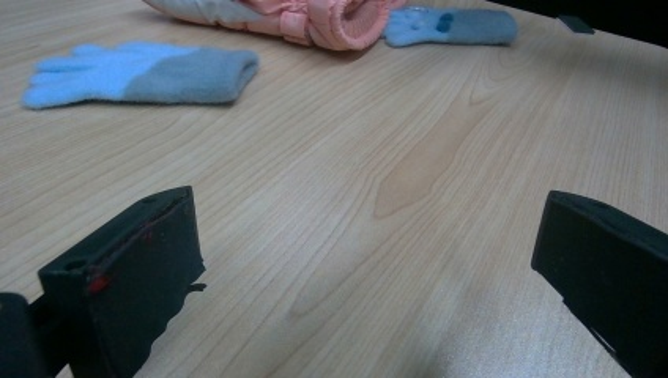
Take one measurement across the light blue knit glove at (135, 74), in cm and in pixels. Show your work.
True span ≈ 13.7 cm
Edges: (33, 77), (255, 71)
Span in pixels = √((255 − 33)² + (77 − 71)²) = 222 px
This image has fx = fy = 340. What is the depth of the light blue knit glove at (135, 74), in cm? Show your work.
Distance from the camera = focal length × true span ÷ span in pixels = 340 × 13.7 ÷ 222 = 21.0 cm
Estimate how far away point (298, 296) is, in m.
0.129
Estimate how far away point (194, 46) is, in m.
0.269
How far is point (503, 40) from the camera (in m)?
0.305
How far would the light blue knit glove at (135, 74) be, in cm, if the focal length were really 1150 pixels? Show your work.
Distance from the camera = focal length × true span ÷ span in pixels = 1150 × 13.7 ÷ 222 = 71.0 cm
